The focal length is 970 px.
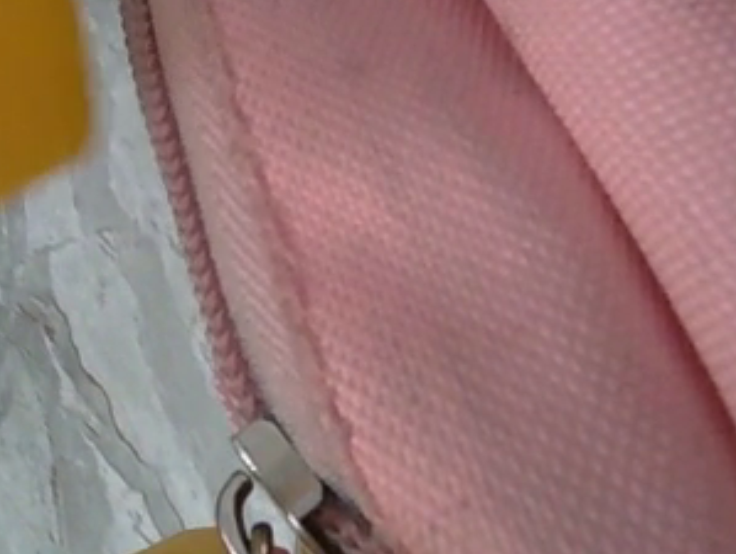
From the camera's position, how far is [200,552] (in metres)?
0.084

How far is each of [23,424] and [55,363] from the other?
0.062 feet

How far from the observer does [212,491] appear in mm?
181

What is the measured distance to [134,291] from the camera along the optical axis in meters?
0.187

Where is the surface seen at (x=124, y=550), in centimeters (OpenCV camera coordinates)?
(-5.0, 5.6, 19.5)

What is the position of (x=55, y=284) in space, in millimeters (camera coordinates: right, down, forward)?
(-67, 2, 200)

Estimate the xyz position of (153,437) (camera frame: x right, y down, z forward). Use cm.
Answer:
(-4.2, 3.1, 18.8)

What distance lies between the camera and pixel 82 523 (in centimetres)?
20.2

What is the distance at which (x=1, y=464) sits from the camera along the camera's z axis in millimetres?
215

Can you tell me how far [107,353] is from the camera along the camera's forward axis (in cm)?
19.3

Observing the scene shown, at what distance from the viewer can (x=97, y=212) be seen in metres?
0.191

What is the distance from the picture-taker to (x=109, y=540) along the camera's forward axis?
197 millimetres

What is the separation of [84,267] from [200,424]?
4.2 cm

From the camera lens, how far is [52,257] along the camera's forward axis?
200 mm
